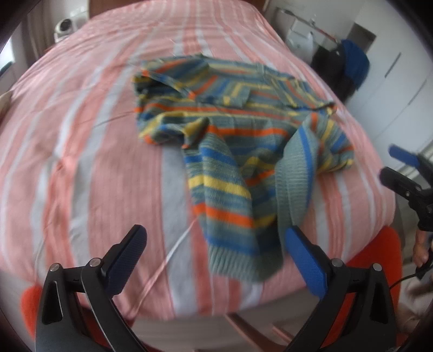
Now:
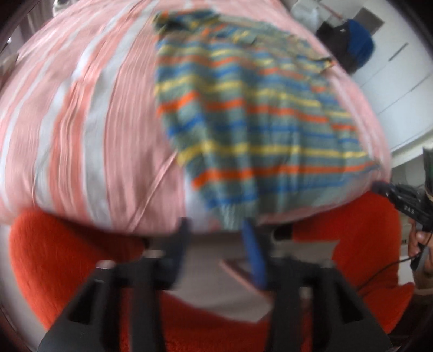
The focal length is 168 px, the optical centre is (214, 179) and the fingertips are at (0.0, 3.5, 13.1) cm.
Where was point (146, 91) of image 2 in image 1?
[123, 196]
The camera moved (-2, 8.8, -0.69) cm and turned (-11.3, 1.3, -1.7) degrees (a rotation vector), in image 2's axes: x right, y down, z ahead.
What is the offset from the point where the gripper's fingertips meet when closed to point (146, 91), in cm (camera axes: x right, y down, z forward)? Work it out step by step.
Match in image 1: (123, 196)
Lens distortion: too large to triangulate
Depth ~ 16.5 cm
Right of the camera ~ -8.1 cm
Down from the camera ~ -10.4 cm
Offset = (right, down, depth) - fingertips = (-8.1, -10.4, 16.5) - (0.0, 3.5, 13.1) = (-8.1, -13.9, 3.4) cm
Would closing now pinch that exact spot? no
